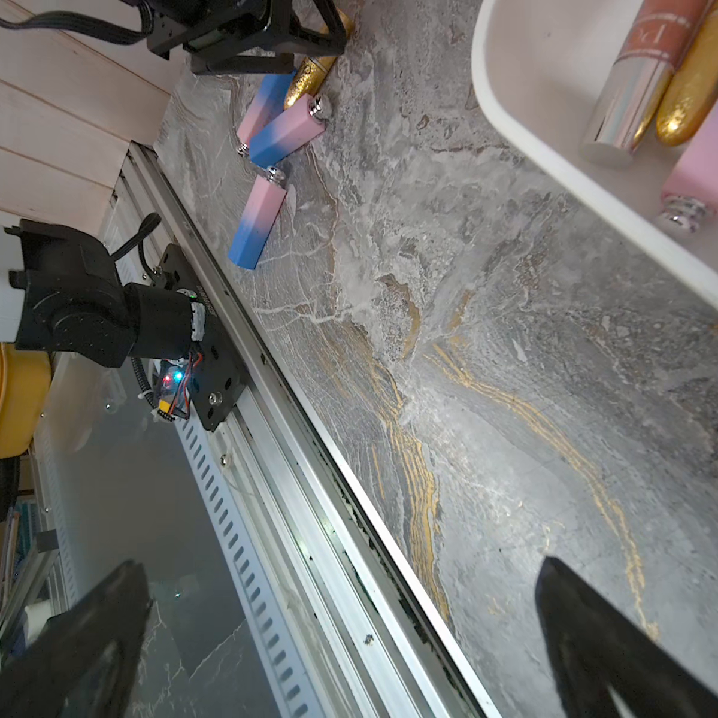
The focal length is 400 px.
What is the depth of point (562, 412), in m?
0.19
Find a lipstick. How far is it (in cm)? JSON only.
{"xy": [664, 25], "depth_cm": 15.5}
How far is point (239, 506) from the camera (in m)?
0.34
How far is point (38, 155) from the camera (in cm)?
50.7
